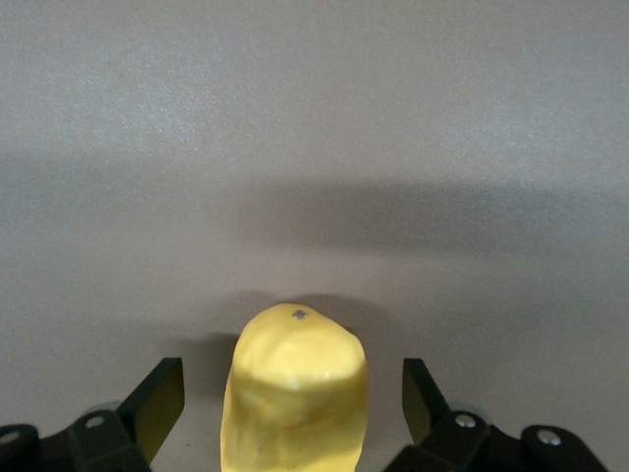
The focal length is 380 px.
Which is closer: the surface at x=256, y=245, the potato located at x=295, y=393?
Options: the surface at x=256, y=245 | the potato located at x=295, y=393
the potato located at x=295, y=393
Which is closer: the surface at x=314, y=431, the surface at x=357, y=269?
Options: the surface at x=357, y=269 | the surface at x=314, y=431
the surface at x=314, y=431
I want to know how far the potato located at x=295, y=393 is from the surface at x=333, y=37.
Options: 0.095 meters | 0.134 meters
0.134 meters
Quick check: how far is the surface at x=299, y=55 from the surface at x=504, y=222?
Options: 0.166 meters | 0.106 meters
0.106 meters
